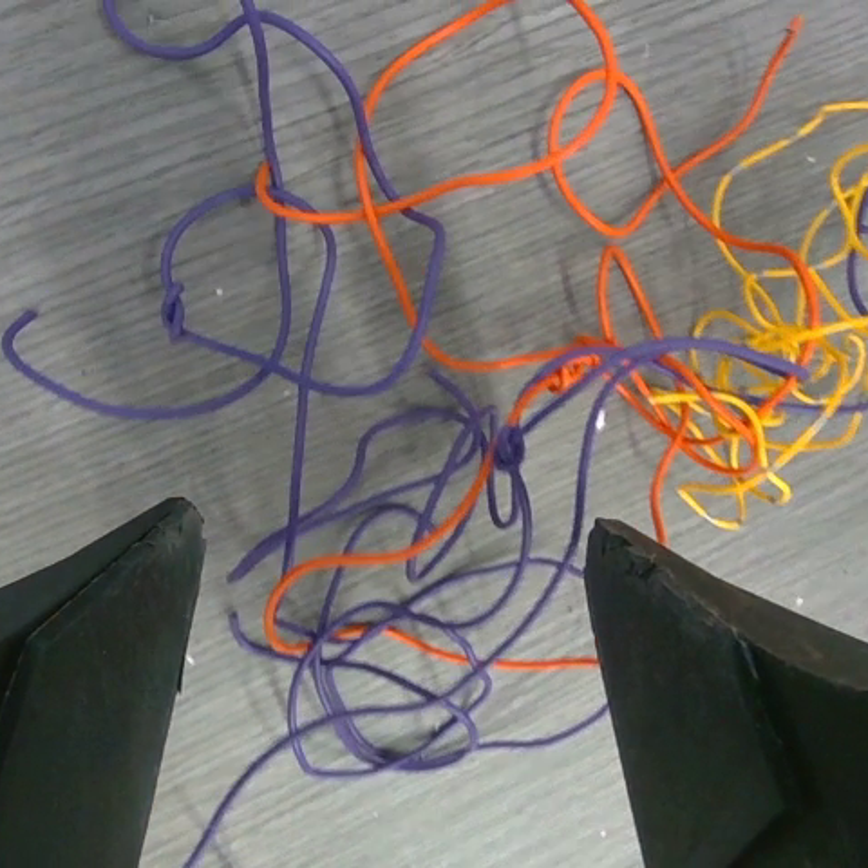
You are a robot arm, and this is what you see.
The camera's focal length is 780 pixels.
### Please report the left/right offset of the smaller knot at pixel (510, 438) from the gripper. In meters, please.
0.028 to the right

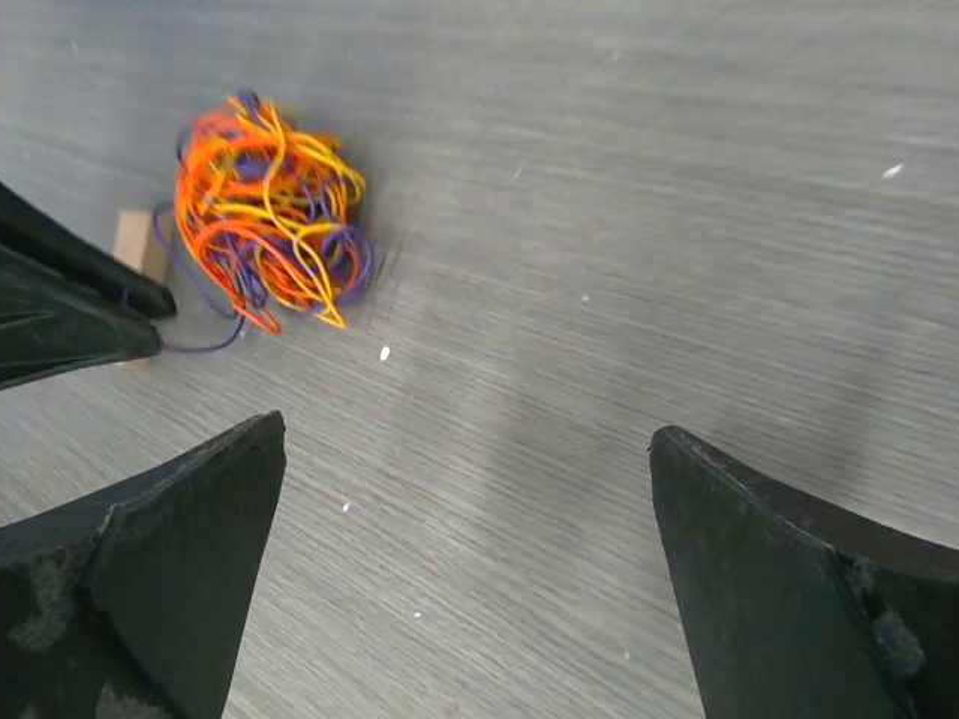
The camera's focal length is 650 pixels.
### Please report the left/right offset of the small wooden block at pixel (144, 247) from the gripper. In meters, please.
0.159 to the left

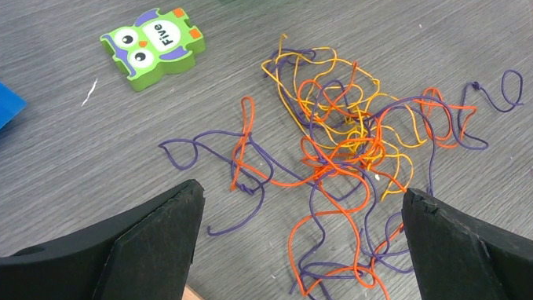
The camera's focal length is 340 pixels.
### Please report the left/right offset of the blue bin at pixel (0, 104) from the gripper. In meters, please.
0.194 to the left

